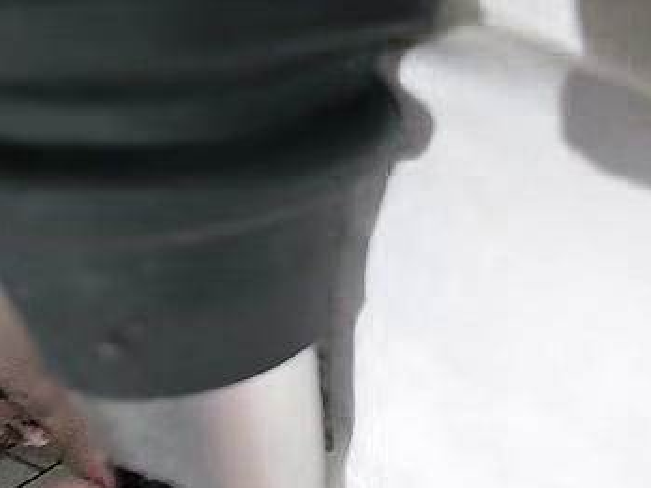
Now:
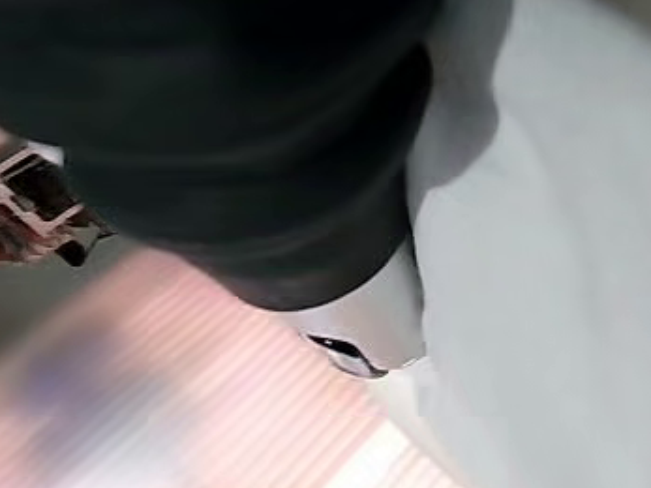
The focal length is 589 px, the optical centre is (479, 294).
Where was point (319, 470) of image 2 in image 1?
out of view
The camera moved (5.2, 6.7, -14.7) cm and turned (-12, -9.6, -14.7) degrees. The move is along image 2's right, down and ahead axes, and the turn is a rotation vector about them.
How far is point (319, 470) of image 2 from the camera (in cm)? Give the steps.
Same point in image 1: out of view, so can't triangulate
Depth ≈ 151.2 cm
